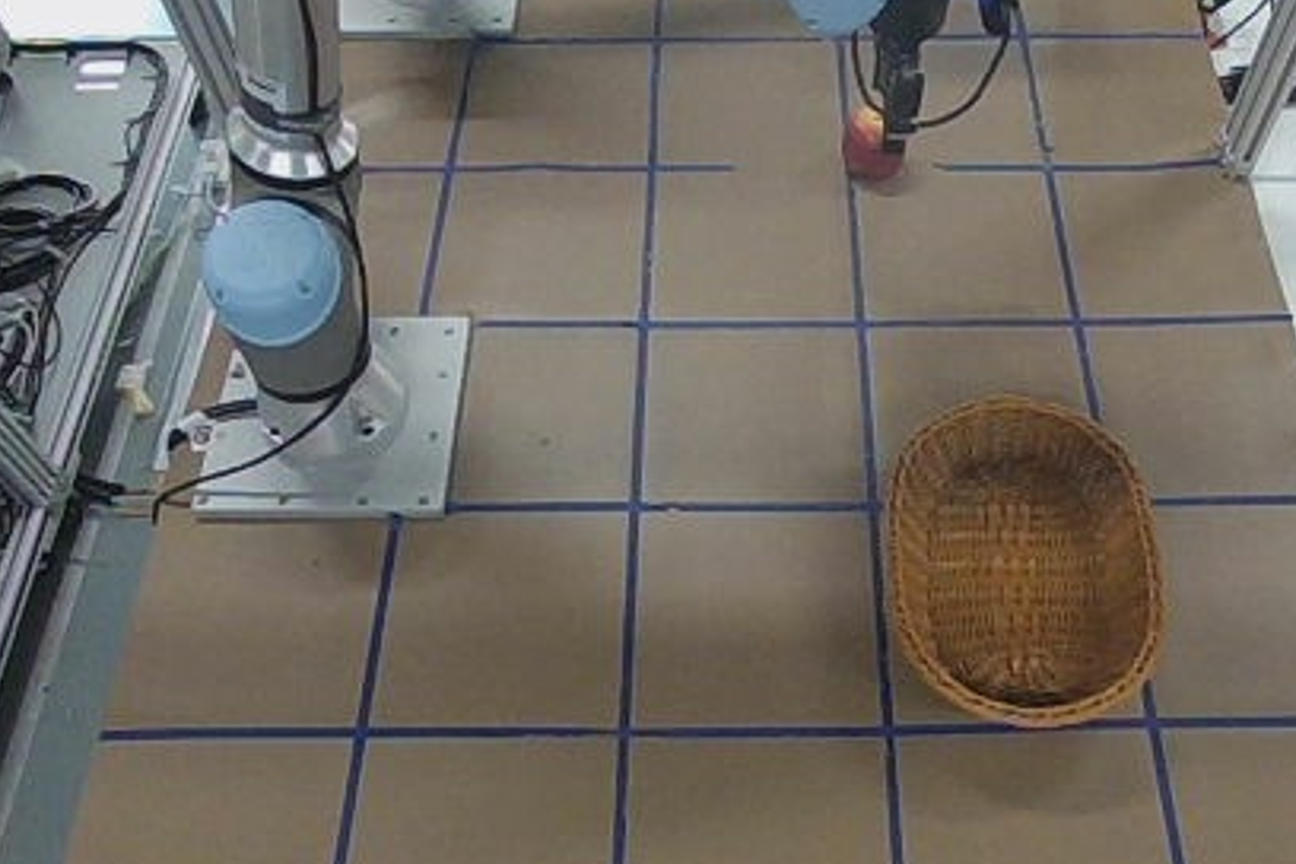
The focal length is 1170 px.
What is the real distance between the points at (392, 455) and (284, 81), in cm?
36.1
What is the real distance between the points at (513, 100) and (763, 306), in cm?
47.0
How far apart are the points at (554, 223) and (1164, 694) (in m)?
0.854
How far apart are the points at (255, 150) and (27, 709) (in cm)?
131.5
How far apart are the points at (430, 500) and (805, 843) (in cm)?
50.7
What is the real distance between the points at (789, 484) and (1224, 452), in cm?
45.0
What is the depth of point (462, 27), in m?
1.537
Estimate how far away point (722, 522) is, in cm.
117.2
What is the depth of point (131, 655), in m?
1.101
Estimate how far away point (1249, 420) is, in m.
1.227
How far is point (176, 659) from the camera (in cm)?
109.8
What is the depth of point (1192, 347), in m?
1.272
